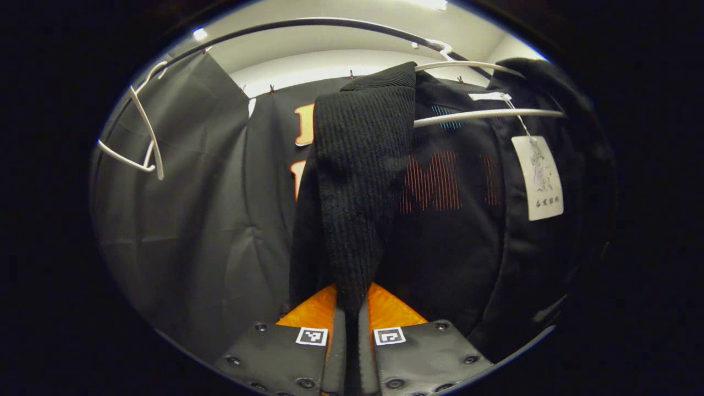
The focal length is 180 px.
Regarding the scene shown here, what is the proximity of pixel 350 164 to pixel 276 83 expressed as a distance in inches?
54.79

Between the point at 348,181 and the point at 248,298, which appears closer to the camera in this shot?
the point at 348,181

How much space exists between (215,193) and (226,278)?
43.9cm

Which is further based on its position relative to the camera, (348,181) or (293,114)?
(293,114)

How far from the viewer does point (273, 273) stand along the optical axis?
771 millimetres

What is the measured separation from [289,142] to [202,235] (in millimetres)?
665

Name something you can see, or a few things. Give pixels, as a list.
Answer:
- white paper tag [538,179]

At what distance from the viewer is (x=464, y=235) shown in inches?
5.03

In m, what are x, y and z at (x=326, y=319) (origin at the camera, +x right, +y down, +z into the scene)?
(-0.014, 0.077, 0.077)

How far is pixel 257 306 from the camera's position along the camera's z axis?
0.638 meters

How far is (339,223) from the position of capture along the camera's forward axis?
10.0 centimetres

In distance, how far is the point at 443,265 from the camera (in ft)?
0.425

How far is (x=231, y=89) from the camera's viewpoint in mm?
649

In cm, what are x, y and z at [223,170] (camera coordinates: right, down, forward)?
(-61.2, -16.0, 67.1)

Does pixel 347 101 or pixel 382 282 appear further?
pixel 382 282

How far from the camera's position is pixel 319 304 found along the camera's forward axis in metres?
0.094

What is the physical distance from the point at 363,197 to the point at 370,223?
0.018 m

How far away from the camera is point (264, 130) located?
0.863 metres
